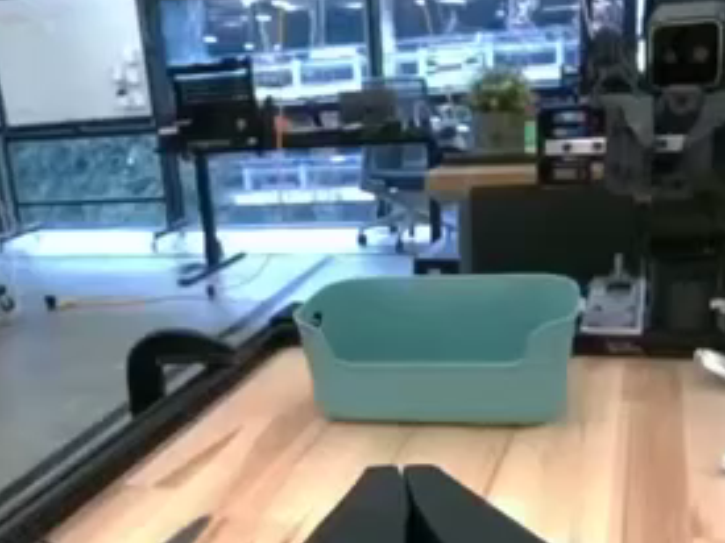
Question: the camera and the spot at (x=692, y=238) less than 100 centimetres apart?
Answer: Yep

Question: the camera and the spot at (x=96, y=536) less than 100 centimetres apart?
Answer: Yep

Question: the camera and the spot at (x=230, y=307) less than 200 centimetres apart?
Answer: Nope

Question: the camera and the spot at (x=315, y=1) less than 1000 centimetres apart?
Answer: Yep

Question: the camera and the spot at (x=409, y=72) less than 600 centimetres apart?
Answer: Yep

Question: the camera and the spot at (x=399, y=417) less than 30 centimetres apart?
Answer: Nope

